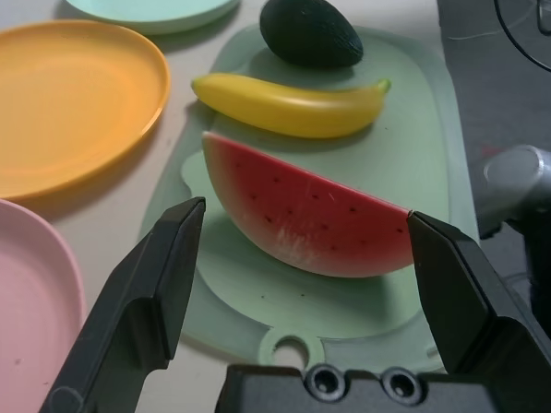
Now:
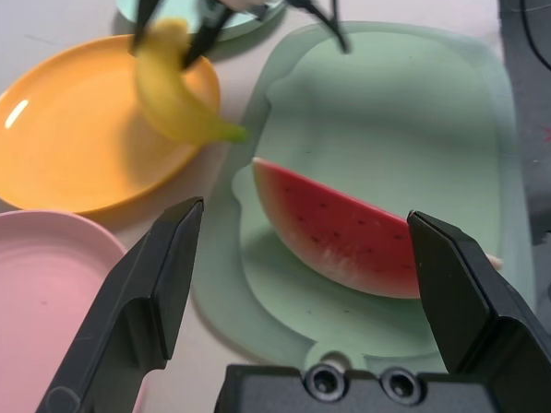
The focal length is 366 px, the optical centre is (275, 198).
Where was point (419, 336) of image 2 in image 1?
[376, 315]
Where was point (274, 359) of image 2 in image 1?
[226, 348]
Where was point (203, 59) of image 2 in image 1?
[155, 49]
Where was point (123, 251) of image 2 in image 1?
[58, 236]
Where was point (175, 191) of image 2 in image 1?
[121, 178]
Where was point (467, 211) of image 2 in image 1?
[417, 196]
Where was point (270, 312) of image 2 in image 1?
[222, 299]
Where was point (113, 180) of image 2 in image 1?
[51, 167]
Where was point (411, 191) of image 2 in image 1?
[364, 178]
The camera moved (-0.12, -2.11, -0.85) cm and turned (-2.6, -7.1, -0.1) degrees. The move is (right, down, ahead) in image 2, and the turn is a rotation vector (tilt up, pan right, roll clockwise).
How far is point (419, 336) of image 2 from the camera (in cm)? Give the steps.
Same point in image 1: (376, 315)
Lens distortion: small
With the camera's turn undone = (376, 315) rotated by (2.6, 7.1, 0.1) degrees = (425, 302)
Disparity in y = 302 - 336 = -34 px
Pixels from centre = 302 - 198 = 104 px
Depth = (focal length * move down - pixels from centre * move ahead) / disparity = (366 * (-2.11) - 104 * (-0.85)) / (-34) = (-772.26 - (-88.4)) / (-34) = -683.86 / (-34) = 20.1 cm
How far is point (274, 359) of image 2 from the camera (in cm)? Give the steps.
Same point in image 1: (226, 348)
Lens distortion: small
With the camera's turn undone = (226, 348) rotated by (2.6, 7.1, 0.1) degrees = (272, 328)
Disparity in y = 328 - 359 = -31 px
Pixels from centre = 328 - 198 = 130 px
Depth = (focal length * move down - pixels from centre * move ahead) / disparity = (366 * (-2.11) - 130 * (-0.85)) / (-31) = (-772.26 - (-110.5)) / (-31) = -661.76 / (-31) = 21.3 cm
